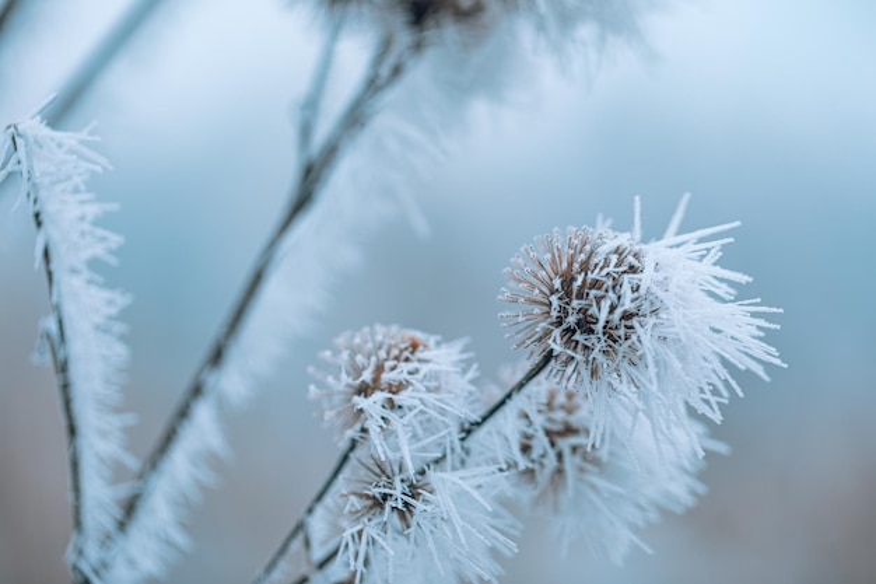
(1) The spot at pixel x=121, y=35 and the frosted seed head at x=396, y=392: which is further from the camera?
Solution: spot at pixel x=121, y=35
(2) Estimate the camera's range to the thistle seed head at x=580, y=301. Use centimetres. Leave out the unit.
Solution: 16.0
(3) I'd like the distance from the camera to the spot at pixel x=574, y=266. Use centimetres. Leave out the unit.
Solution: 16.2
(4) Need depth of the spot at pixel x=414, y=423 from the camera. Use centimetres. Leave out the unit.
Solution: 17.0
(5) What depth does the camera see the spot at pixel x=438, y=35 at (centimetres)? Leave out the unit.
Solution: 24.6
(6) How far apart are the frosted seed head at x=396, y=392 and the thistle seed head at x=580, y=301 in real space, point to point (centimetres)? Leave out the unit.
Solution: 3.6
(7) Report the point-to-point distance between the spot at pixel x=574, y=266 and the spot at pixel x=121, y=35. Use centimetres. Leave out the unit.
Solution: 15.2
